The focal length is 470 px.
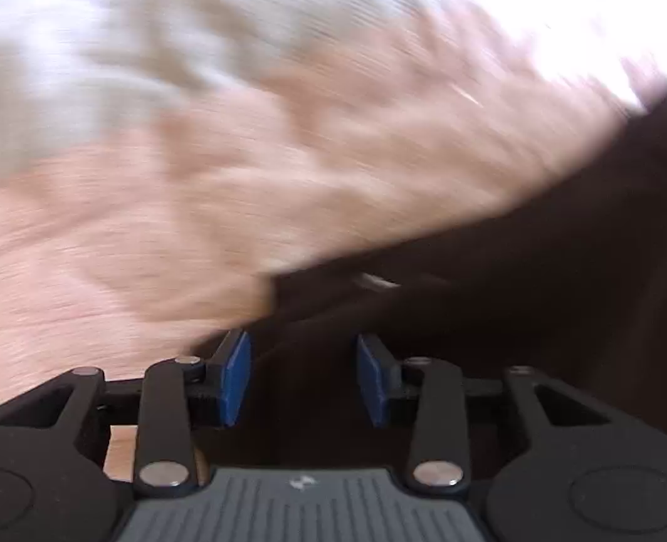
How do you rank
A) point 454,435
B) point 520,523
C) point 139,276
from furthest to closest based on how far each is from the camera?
point 139,276 > point 454,435 > point 520,523

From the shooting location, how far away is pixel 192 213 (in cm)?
22.3

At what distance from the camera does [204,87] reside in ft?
0.787

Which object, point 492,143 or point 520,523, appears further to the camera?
point 492,143

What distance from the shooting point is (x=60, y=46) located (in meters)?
0.253

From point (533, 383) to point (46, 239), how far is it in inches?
9.27

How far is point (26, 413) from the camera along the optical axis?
73mm

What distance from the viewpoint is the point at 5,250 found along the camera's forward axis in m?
0.217

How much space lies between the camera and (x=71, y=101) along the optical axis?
0.240 metres

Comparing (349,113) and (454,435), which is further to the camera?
(349,113)

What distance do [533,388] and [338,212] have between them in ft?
0.475

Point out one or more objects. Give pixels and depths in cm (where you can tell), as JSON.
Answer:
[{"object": "brown garment", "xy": [592, 297]}, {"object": "bedspread", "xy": [184, 76], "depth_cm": 24.2}]

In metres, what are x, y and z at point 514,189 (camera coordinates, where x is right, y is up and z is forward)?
(0.087, 0.038, 0.213)

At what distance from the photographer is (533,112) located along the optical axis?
0.223 meters

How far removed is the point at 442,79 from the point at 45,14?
28.4 centimetres

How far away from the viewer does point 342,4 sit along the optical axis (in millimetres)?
251

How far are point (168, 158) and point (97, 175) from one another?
0.042m

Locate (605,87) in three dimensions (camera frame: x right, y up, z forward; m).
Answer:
(0.157, 0.100, 0.222)
